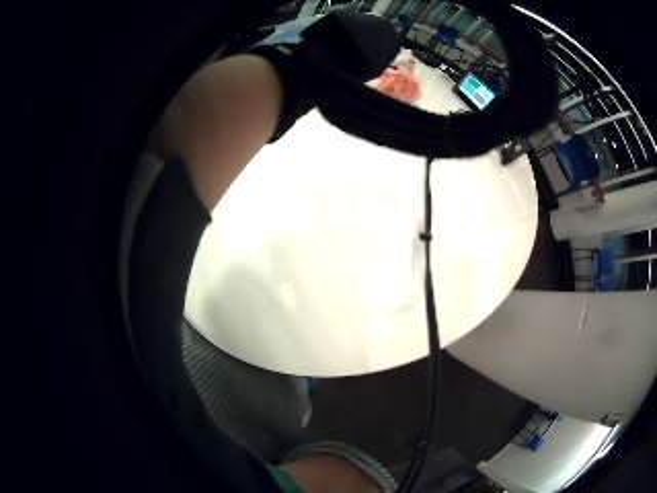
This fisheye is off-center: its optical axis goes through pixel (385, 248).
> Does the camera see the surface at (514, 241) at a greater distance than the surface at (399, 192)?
Yep.
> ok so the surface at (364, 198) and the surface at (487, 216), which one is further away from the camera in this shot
The surface at (487, 216).
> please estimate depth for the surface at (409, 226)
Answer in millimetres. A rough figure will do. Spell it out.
Two hundred fifteen millimetres.
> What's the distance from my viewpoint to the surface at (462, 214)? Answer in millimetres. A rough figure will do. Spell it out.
Two hundred forty-five millimetres.
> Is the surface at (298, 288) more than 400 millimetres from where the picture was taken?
Nope.
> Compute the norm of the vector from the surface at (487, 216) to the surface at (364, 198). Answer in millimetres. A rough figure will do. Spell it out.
Two hundred twelve millimetres.
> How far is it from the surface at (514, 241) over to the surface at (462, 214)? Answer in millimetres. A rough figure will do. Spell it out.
One hundred thirty-four millimetres.
